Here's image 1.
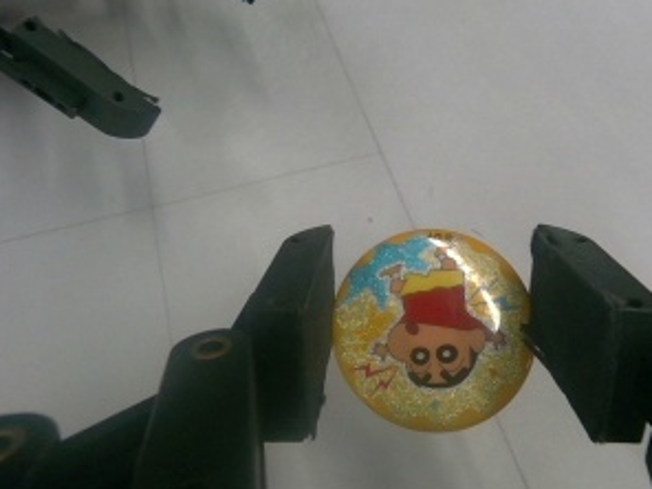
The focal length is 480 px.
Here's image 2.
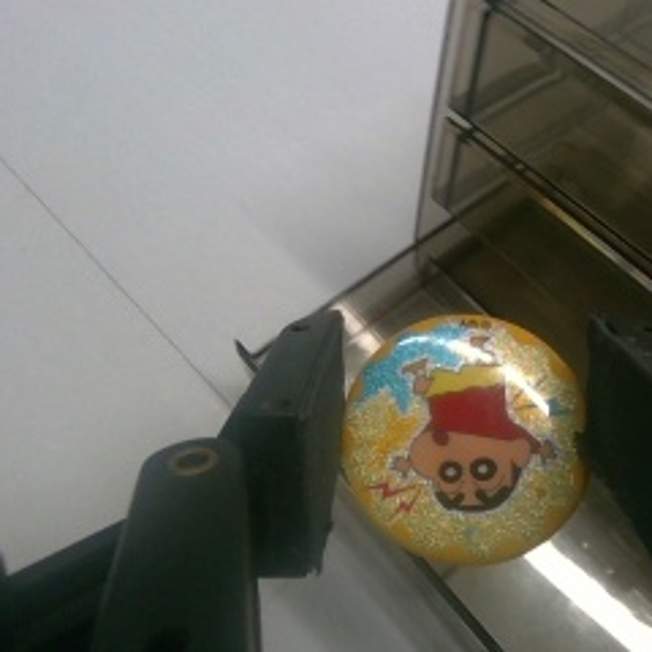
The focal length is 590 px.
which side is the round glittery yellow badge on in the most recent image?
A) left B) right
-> B) right
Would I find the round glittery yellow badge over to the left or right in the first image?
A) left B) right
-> B) right
